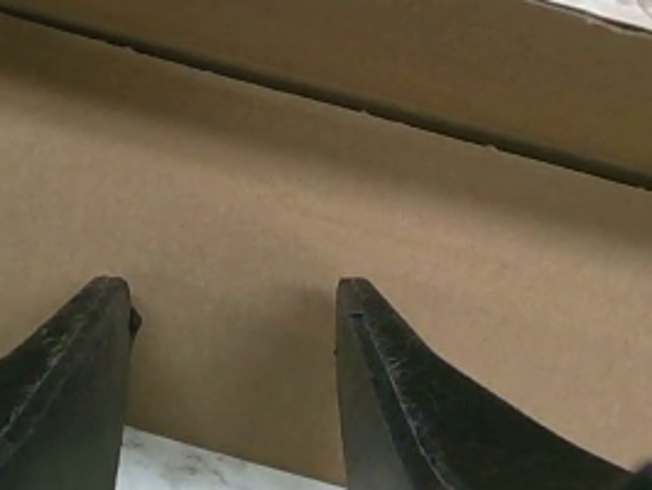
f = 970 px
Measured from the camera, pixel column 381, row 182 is 0.162 metres away.
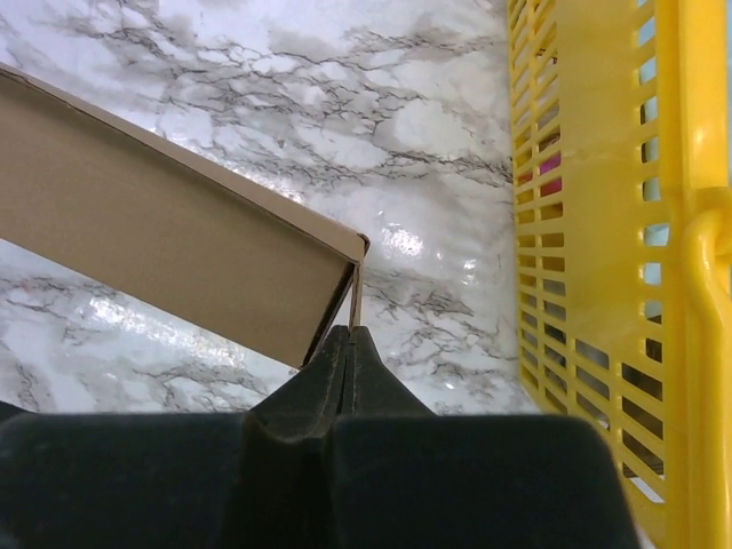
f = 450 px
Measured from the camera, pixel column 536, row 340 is 0.327 metres away.
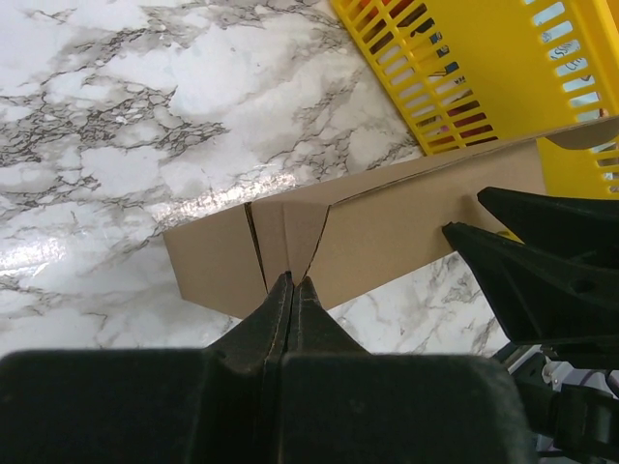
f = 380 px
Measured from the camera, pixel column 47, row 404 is 0.030 metres away.
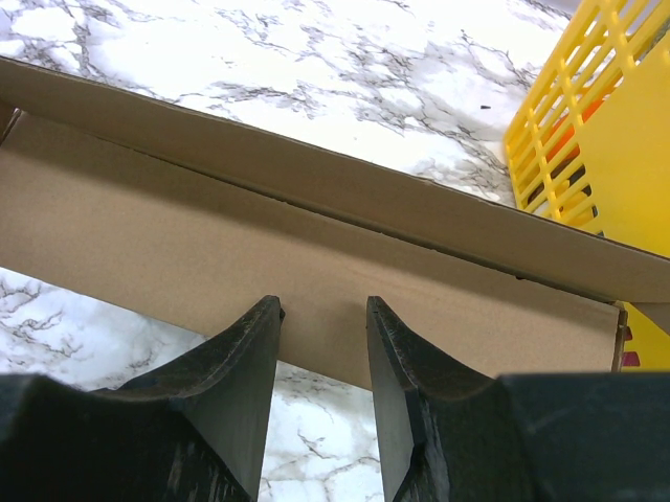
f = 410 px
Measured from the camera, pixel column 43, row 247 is 0.152 metres away.
